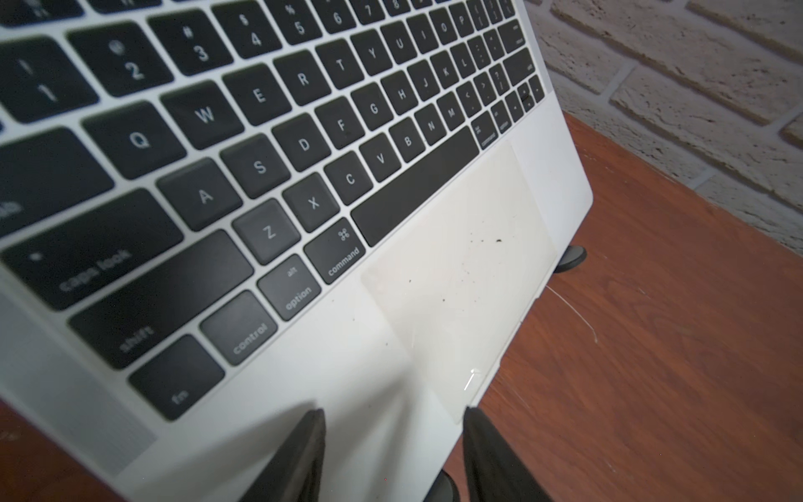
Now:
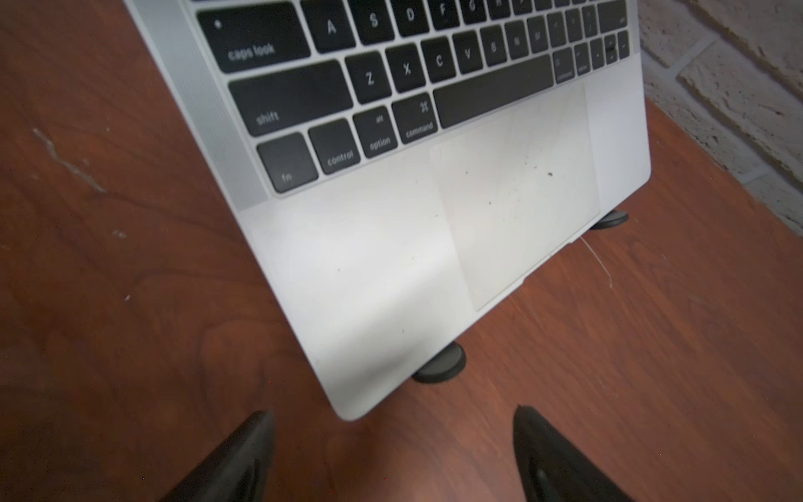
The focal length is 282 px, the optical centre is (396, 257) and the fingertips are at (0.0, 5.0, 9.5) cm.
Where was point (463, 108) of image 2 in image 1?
[389, 215]
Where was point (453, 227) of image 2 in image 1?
[409, 345]
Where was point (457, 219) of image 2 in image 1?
[411, 334]
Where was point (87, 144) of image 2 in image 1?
out of view
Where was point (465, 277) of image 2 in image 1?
[436, 391]
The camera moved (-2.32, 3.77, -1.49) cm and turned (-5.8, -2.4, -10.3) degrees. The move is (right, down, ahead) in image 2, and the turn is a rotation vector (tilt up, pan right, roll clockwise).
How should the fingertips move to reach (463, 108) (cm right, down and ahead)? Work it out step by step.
In image 1: (389, 215)
Lens distortion: small, but non-square pixels can throw off triangulation
Depth by eye ~ 13.4 cm
Right of the camera ~ 3.2 cm
Down from the camera ~ -6.7 cm
Offset = (right, down, depth) - fingertips = (3.2, -6.7, 13.4) - (0.0, 5.0, 9.5) = (3.2, -11.7, 3.9) cm
If I closed now, would that point be between the fingertips? no
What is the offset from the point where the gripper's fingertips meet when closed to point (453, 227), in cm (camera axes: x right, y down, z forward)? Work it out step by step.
In image 1: (409, 345)
Lens distortion: small
With the camera's turn undone = (409, 345) rotated by (5.8, 2.4, 10.3) degrees = (407, 317)
Disparity in y = 317 - 227 = 90 px
Pixels from centre = 317 - 257 = 60 px
Depth = (focal length * move down - pixels from centre * move ahead) / disparity = (282 * 3.77 - 60 * (-1.49)) / 90 = (1063.14 - (-89.4)) / 90 = 1152.54 / 90 = 12.8 cm
Right of the camera = (x - centre x) * depth / focal length = (453 - 396) * 12.8 / 282 = 2.6 cm
Down from the camera = (y - centre y) * depth / focal length = (227 - 257) * 12.8 / 282 = -1.4 cm
Offset = (right, down, depth) - fingertips = (2.6, -1.4, 12.8) - (0.0, 5.0, 9.5) = (2.6, -6.4, 3.3) cm
If I closed now, would that point be between the fingertips? no
